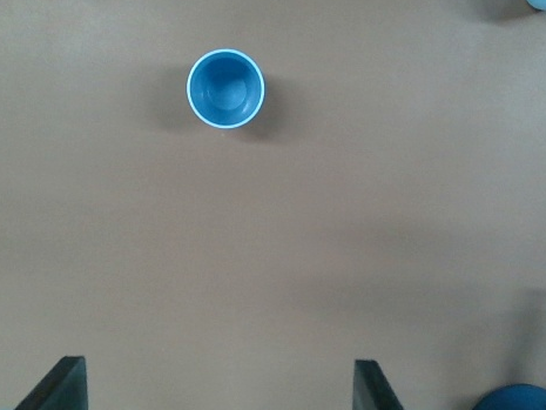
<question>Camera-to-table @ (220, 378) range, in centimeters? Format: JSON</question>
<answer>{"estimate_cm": 65.8}</answer>
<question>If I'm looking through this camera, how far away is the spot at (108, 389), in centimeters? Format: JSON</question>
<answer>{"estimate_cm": 65.4}</answer>
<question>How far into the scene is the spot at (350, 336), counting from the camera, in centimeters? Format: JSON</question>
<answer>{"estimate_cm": 65.0}</answer>
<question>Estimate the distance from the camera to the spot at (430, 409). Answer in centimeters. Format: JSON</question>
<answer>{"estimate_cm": 68.5}</answer>
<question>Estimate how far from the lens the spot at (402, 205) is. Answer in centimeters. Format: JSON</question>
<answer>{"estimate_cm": 60.7}</answer>
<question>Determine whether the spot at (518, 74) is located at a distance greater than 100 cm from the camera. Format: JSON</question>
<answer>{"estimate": false}</answer>
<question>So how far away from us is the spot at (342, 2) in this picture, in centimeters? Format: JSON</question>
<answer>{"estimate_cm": 54.4}</answer>
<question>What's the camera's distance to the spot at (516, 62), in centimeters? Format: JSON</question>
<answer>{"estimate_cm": 57.1}</answer>
